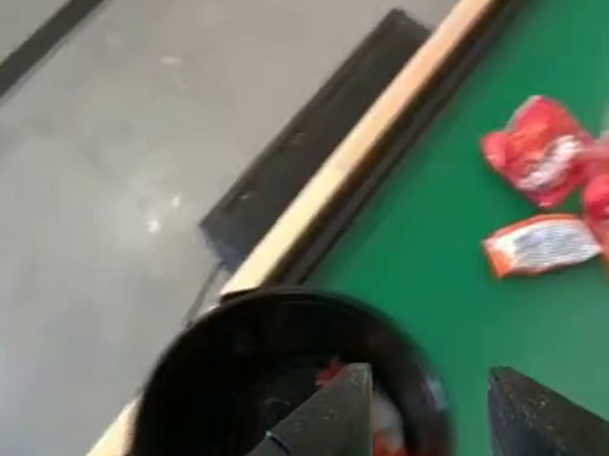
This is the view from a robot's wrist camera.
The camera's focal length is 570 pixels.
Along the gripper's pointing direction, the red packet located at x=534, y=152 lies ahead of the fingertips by 321 millimeters.
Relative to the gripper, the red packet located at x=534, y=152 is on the right.
